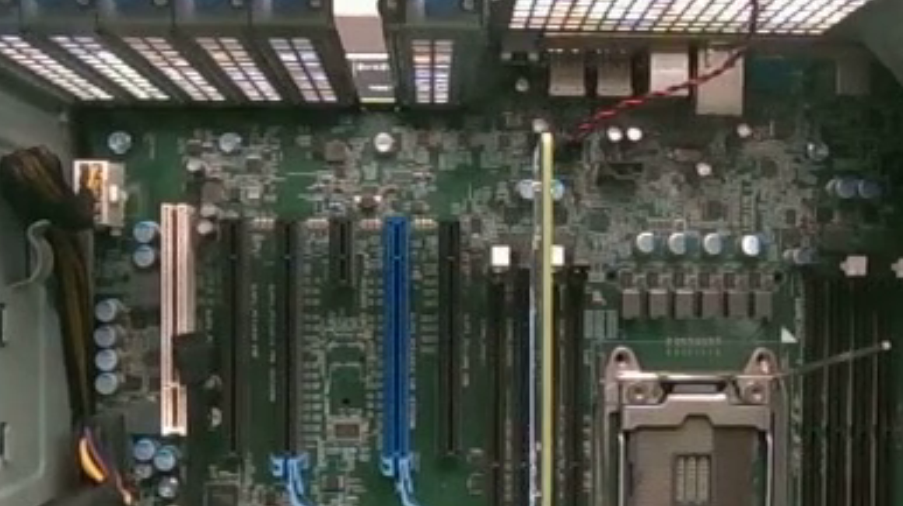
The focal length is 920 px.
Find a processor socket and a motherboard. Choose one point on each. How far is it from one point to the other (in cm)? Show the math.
Processor socket: pixel (689, 502), depth ≈ 36.0 cm
Motherboard: pixel (323, 320), depth ≈ 35.4 cm
Offset in the image plane ≈ 15.9 cm
Depth offset = 36.0 − 35.4 = 0.6 cm
Total distance = √(offset in the image plane² + depth offset²) = √(15.9² + 0.6²) = 15.9 cm
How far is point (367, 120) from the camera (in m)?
0.354
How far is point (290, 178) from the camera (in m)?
0.352
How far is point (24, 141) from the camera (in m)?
0.308
